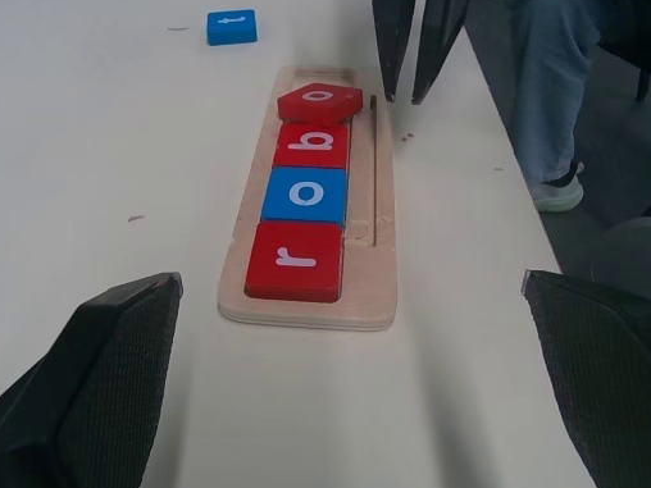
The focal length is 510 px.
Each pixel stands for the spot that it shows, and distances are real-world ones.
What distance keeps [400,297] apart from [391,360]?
25 millimetres

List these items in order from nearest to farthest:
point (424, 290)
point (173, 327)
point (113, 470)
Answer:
1. point (113, 470)
2. point (173, 327)
3. point (424, 290)

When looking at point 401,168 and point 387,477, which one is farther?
point 401,168

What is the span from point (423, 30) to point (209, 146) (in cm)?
10.9

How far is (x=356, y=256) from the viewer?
182 millimetres

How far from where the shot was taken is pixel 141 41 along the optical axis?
31.9 cm

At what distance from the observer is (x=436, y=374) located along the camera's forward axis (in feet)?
0.513

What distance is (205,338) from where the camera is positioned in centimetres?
16.6

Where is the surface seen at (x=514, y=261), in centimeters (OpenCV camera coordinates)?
(6.9, 0.7, 18.8)

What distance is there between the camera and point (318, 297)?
0.168 m

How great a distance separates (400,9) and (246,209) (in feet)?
0.337

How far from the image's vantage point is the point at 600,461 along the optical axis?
0.259ft

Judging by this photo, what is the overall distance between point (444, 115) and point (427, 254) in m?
0.096

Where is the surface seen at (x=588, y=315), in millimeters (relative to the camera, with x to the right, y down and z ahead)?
(43, 12, 83)

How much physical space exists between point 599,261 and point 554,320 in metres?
0.309

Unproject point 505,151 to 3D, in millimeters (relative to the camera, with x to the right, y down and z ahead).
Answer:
(83, -43, 235)

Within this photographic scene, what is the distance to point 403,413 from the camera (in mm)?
148

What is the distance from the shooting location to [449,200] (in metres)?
0.212

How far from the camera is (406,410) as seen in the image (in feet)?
0.487

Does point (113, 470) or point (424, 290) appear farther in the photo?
point (424, 290)

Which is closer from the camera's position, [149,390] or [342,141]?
[149,390]

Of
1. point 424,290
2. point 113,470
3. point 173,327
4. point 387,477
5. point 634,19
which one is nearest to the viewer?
point 113,470

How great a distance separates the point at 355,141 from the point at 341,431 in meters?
0.135
